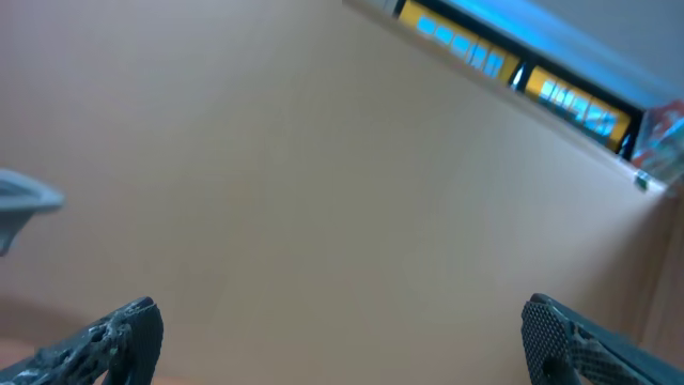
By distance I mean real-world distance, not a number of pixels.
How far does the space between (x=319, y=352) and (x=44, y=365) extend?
662 mm

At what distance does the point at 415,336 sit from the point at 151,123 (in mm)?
645

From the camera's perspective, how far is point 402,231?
70.8cm

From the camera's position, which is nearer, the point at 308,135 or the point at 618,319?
the point at 308,135

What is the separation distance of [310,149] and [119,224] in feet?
1.138

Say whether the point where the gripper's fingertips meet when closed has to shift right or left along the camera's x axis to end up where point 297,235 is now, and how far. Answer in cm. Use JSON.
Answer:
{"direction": "left", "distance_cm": 8.4}

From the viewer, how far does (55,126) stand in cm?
54.2

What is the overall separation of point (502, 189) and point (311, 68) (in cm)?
49.0

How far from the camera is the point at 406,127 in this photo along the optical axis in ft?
2.324

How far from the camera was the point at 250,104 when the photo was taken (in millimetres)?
624

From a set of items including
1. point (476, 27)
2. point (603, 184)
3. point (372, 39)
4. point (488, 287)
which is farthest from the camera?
point (476, 27)

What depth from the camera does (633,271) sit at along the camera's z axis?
89.1 cm

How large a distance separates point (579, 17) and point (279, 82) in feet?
6.847

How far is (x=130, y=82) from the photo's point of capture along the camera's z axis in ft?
1.874

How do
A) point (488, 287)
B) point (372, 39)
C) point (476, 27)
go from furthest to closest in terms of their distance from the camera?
1. point (476, 27)
2. point (488, 287)
3. point (372, 39)

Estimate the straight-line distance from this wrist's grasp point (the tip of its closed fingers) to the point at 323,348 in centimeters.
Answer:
63.1

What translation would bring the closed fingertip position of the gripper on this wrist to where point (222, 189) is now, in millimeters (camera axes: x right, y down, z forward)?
(-212, -40, 517)

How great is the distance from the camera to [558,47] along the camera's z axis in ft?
6.956

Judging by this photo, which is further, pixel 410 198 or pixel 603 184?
pixel 603 184

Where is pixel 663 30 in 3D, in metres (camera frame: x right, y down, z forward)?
(1.703, -0.868, 1.833)

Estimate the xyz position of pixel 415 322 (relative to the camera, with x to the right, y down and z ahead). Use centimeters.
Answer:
(15.0, 26.8, 72.0)

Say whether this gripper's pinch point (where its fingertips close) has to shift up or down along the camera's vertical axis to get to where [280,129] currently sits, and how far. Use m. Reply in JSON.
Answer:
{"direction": "up", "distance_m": 0.151}

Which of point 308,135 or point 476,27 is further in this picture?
point 476,27

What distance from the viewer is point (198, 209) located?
1.974 ft

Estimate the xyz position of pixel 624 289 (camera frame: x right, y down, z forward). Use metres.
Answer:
(0.725, 0.246, 0.884)

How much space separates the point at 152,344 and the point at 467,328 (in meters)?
0.782

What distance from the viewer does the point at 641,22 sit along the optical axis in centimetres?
183.7
